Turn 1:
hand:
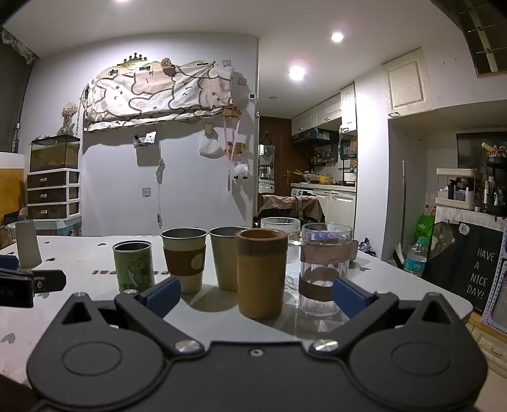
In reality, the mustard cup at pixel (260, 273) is 0.065 meters wide.
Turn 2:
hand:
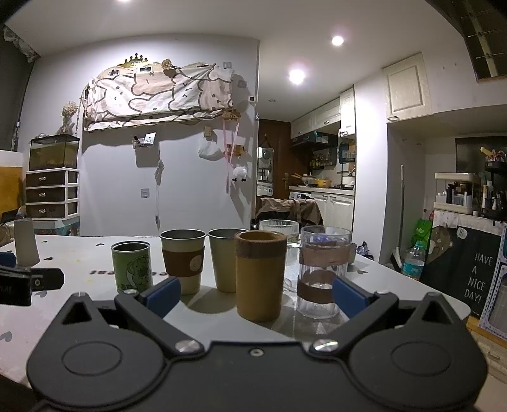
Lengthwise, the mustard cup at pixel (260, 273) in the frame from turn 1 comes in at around 0.133 meters.
